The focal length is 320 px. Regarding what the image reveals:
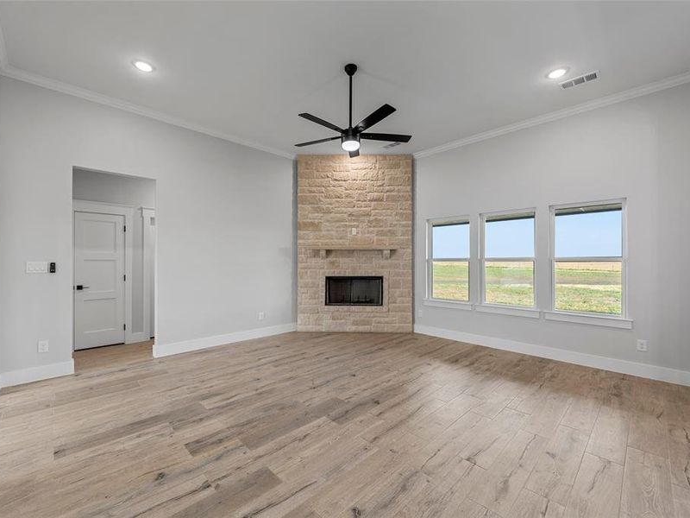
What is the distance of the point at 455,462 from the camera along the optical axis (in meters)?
2.03

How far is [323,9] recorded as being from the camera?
7.97 ft

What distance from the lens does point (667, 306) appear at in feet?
11.5

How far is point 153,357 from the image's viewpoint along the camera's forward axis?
404 centimetres

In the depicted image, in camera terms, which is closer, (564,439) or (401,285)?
(564,439)

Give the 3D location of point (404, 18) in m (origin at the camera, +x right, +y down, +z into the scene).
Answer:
(0.47, -1.90, 2.54)

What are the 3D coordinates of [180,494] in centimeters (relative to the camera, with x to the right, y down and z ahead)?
(-90, 128, 170)

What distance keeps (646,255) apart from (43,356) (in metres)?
6.62

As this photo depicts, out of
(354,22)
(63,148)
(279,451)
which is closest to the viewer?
(279,451)

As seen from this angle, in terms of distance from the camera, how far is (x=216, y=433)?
7.54 ft

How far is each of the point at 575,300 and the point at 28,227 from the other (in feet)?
20.8

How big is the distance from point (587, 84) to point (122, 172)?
5404 millimetres

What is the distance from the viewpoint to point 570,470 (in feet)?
6.51

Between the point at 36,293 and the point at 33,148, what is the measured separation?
1.53m

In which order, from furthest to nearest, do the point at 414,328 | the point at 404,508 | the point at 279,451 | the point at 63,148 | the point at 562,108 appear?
the point at 414,328, the point at 562,108, the point at 63,148, the point at 279,451, the point at 404,508

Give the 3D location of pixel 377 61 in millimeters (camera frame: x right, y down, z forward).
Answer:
(305, -1894, 3070)

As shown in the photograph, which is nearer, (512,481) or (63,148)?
(512,481)

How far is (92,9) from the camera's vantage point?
2366 mm

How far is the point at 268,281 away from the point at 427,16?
164 inches

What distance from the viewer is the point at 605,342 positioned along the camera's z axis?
151 inches

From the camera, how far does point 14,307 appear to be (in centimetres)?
311

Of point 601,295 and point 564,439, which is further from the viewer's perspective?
point 601,295

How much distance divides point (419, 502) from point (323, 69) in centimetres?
355
